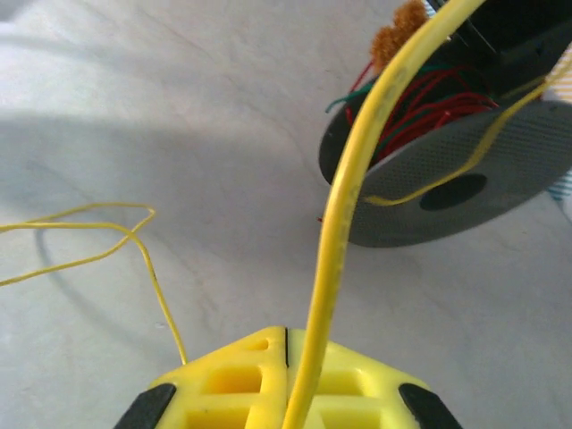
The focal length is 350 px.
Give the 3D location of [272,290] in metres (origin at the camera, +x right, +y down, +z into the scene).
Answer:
(-0.009, 0.072, 0.335)

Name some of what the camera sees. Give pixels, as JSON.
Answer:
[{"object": "yellow cable", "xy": [344, 183]}]

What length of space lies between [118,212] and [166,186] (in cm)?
5.3

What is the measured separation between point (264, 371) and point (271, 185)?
1.070ft

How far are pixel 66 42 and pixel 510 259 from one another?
0.594 m

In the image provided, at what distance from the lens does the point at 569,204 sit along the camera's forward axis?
482 mm

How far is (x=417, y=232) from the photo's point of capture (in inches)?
12.66

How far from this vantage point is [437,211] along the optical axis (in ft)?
0.963

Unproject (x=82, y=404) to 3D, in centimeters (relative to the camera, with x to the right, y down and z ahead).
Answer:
(-14.9, 14.1, 25.9)

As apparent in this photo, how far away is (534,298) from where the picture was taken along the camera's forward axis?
405mm

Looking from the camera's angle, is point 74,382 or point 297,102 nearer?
point 74,382

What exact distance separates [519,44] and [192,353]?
311 millimetres

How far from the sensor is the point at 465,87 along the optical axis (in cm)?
23.4

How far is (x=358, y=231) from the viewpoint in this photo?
30.2 cm

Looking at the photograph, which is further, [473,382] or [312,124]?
[312,124]

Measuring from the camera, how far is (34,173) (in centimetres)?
33.1

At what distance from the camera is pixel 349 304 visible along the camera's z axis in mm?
348
